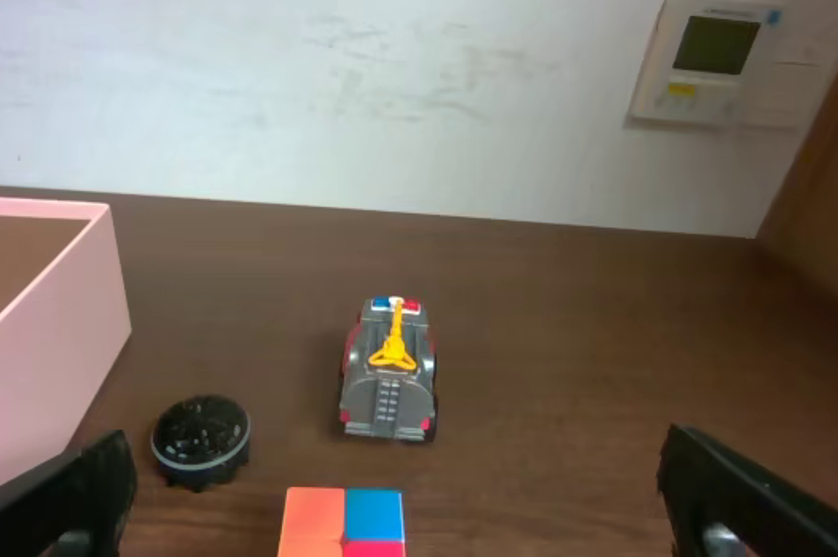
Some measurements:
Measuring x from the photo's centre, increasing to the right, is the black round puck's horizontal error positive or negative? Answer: negative
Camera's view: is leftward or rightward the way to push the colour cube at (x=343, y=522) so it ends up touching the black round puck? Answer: leftward
